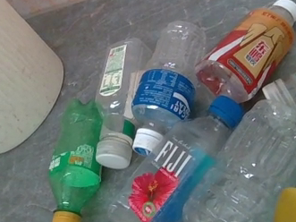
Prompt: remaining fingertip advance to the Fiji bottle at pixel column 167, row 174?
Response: 175 mm.

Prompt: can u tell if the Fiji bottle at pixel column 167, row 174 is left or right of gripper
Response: Right.

